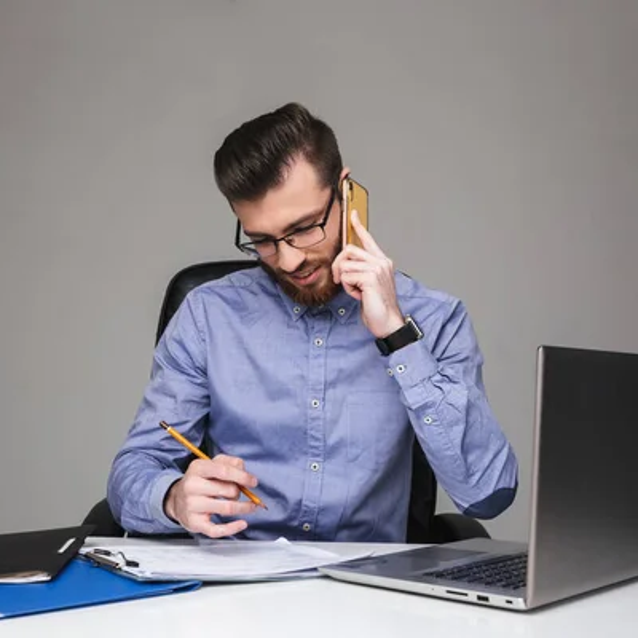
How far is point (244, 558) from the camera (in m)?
1.219
